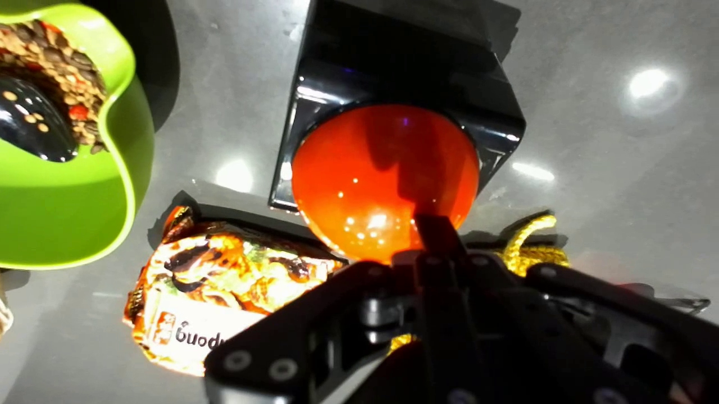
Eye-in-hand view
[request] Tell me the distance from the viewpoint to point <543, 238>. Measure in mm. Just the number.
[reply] 357
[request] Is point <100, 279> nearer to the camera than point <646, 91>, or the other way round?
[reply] point <646, 91>
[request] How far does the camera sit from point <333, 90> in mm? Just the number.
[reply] 179
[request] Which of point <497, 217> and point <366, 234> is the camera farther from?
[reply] point <497, 217>
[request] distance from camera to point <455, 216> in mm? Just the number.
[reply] 183
